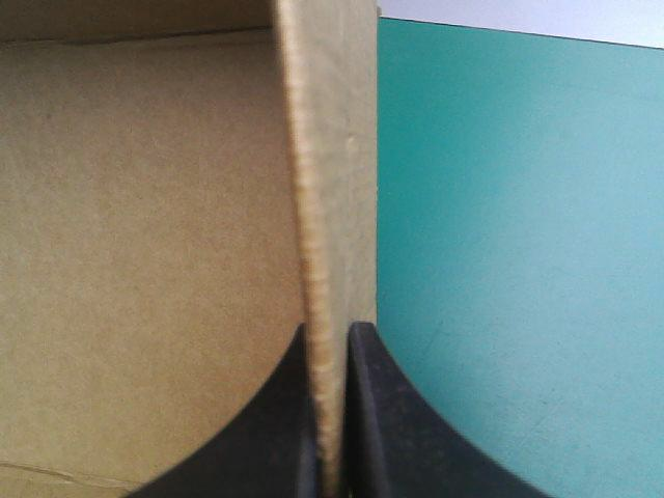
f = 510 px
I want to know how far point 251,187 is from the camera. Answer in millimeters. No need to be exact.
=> roughly 169 millimetres
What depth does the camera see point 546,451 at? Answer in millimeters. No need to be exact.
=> roughly 314 millimetres
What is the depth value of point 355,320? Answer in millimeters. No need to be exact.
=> roughly 115 millimetres
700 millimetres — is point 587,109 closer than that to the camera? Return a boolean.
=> true
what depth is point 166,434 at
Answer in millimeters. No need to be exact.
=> roughly 192 millimetres
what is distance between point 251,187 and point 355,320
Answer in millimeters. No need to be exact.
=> roughly 71 millimetres
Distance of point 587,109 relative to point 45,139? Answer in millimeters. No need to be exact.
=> roughly 397 millimetres
